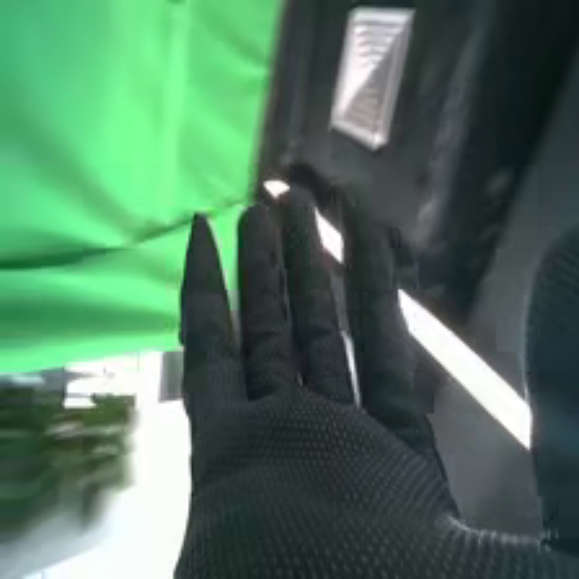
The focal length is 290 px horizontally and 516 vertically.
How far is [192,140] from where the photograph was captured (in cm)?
113.3

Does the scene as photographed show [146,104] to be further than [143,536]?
No

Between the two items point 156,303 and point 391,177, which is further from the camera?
point 391,177

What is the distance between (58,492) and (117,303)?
1257 mm

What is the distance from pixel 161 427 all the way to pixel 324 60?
1.793 metres

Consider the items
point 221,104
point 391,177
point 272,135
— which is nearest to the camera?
point 221,104

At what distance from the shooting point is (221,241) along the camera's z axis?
126.6 centimetres

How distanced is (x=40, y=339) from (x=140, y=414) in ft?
3.715

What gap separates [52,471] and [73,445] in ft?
0.415

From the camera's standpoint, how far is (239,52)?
1.183 m

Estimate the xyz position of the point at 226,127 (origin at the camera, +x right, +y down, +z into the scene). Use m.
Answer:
(-0.273, -0.367, 1.197)

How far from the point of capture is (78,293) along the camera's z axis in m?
0.980

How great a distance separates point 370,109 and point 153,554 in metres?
2.253

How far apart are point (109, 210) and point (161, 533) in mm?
1632

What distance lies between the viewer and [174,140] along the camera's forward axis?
3.601ft

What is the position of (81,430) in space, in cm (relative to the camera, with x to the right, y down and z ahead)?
(-130.6, 49.9, 178.8)

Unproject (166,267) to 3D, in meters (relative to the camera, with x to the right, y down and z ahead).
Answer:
(-0.495, -0.043, 1.146)

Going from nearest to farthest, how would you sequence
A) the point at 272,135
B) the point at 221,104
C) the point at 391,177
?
1. the point at 221,104
2. the point at 391,177
3. the point at 272,135

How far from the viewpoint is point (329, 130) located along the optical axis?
1872 millimetres

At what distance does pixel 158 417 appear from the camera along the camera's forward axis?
2.035m

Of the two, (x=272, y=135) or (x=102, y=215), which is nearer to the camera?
(x=102, y=215)

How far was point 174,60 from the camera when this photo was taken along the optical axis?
1054 millimetres

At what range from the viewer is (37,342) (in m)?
0.937
